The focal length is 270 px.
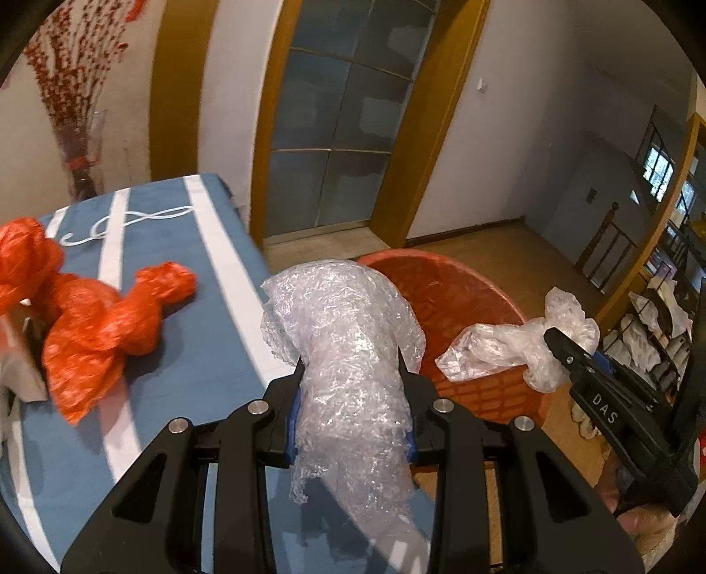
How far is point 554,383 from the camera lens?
0.493 feet

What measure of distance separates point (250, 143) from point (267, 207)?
1.854ft

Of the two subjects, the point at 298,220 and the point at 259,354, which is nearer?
the point at 259,354

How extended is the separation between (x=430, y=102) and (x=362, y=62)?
434 millimetres

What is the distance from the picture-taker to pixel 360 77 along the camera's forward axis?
3.493ft

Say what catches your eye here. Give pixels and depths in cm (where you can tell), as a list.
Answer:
- crumpled red plastic bag (101, 323)
- blue striped table (199, 353): 17.4 cm
- red basket (458, 288): 37.3 cm

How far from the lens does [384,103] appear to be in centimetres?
125.1

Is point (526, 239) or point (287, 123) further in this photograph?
point (526, 239)

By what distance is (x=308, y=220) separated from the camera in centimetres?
155.1

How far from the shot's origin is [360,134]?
1.325m

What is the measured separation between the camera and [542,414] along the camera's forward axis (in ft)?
0.675

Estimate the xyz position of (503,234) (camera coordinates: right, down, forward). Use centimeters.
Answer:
(169.1, -58.6, 266.8)

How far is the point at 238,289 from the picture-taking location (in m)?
0.229

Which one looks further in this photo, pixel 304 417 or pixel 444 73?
pixel 444 73

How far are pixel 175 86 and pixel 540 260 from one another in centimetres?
330.9

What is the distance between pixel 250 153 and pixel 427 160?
3.182ft

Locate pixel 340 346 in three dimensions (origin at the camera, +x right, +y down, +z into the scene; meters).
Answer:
(-0.004, 0.021, 0.096)

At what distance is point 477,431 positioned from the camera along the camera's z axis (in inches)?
2.50
